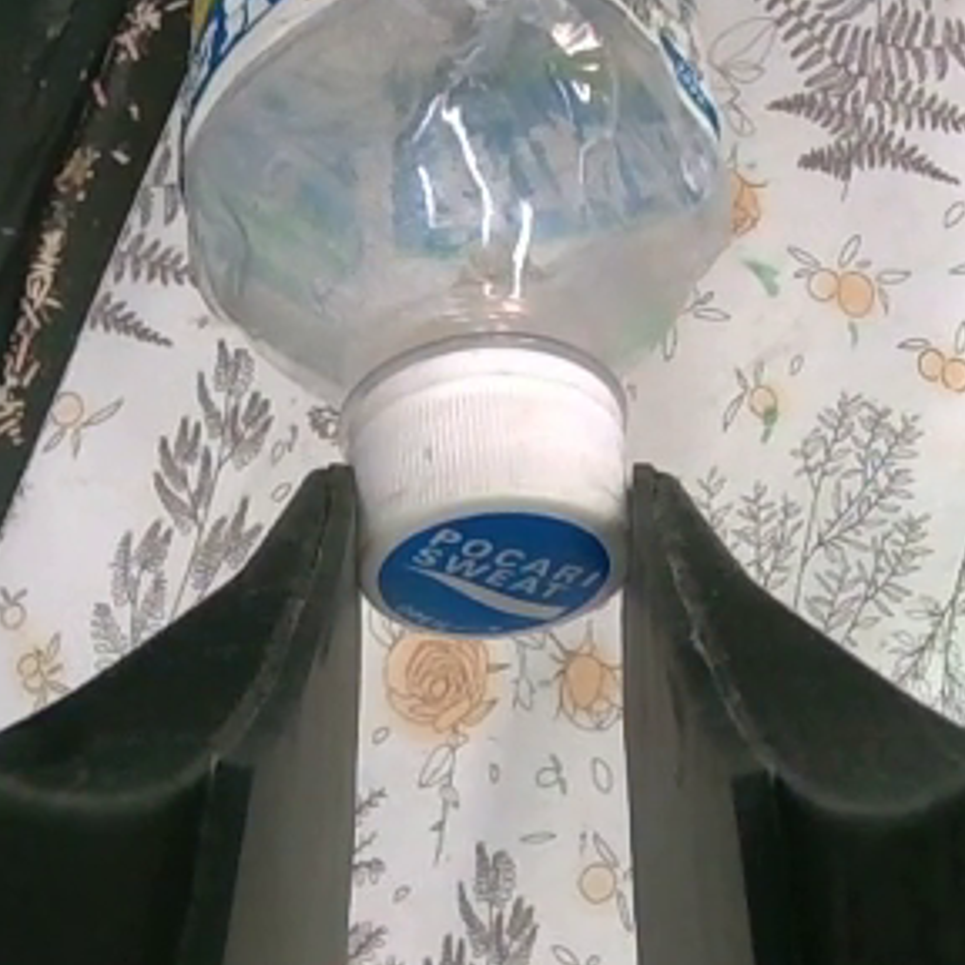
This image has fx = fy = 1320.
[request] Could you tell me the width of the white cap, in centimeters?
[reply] The estimated width of the white cap is 2.7 cm.
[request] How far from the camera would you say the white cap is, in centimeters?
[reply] The white cap sits 13.2 cm from the camera.
